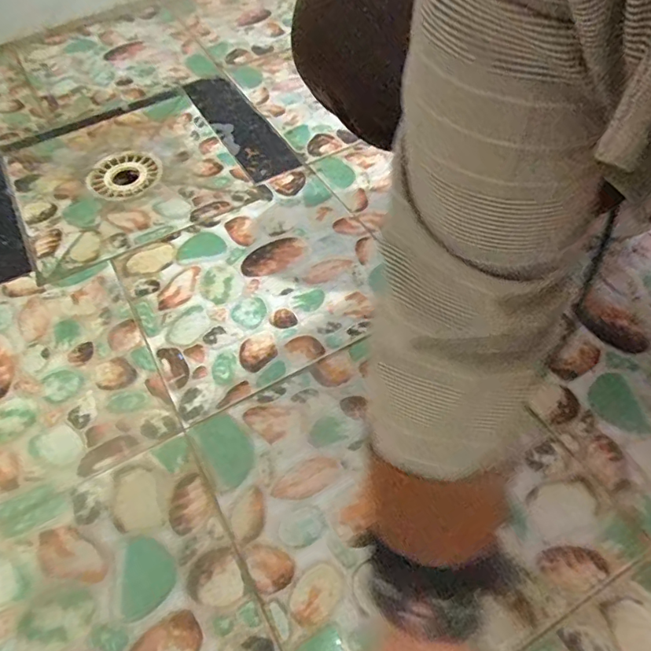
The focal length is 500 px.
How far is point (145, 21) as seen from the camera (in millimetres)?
947

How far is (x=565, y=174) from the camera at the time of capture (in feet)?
0.623

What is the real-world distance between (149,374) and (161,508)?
5.61 inches

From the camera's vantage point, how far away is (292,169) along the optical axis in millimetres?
718

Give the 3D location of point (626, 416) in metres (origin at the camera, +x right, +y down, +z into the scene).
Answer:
(0.287, 0.087, 0.478)

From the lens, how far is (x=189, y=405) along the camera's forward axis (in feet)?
1.659

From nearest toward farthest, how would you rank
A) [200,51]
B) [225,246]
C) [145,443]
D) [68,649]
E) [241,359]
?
[68,649], [145,443], [241,359], [225,246], [200,51]

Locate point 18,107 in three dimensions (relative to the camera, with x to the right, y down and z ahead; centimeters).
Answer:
(-49.8, -35.4, 81.2)

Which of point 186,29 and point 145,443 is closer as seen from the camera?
point 145,443

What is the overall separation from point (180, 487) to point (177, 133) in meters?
0.566

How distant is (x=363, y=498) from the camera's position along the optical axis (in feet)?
1.455

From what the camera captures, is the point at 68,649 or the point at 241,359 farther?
the point at 241,359

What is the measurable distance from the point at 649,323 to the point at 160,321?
54.2 centimetres

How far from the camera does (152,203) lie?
0.689 meters

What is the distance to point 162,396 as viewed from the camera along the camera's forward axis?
20.23 inches

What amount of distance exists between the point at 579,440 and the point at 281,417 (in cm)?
28.0

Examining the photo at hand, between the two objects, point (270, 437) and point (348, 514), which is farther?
point (270, 437)

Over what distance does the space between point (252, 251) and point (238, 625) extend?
40.3 centimetres

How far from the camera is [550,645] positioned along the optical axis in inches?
14.82

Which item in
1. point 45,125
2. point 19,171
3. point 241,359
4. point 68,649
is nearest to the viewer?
point 68,649

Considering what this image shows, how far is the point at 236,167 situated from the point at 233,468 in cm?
44.8

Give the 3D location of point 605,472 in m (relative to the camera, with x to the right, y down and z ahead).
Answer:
(0.248, 0.130, 0.445)

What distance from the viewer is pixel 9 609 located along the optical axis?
40.1 cm
